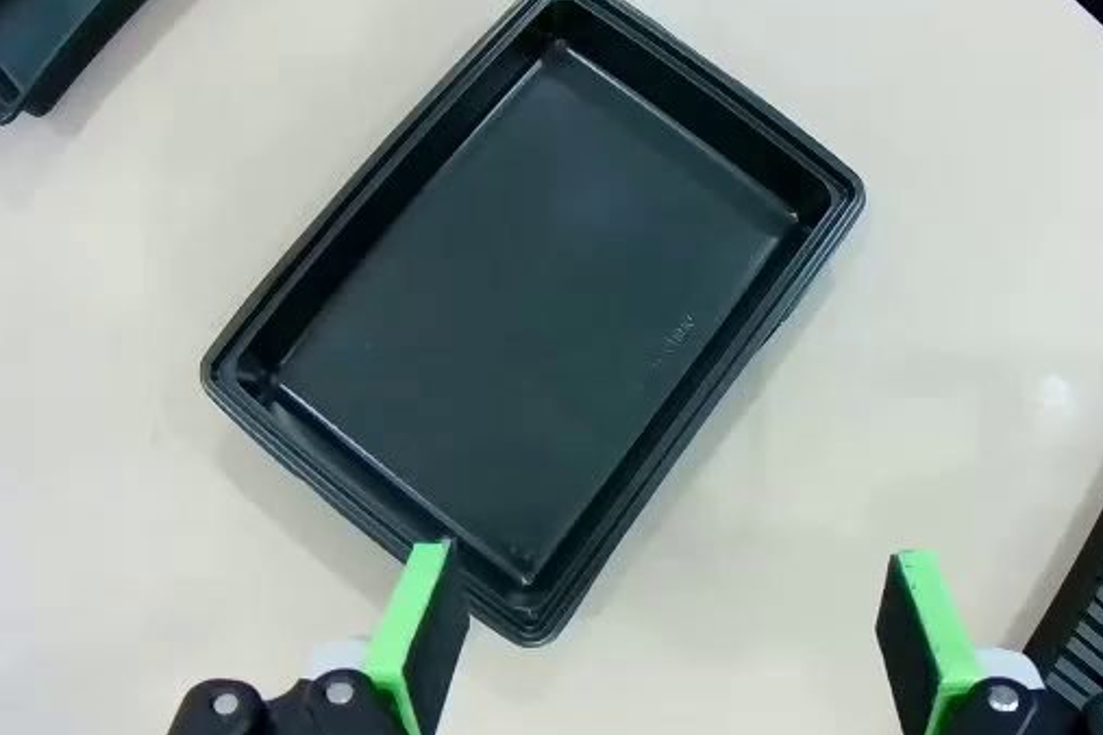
**Question:** Width of the tray near (510, 322) please. Tell me briefly.
**Answer:** To fit around the tray near (510, 322), the fingers should spread 134 millimetres.

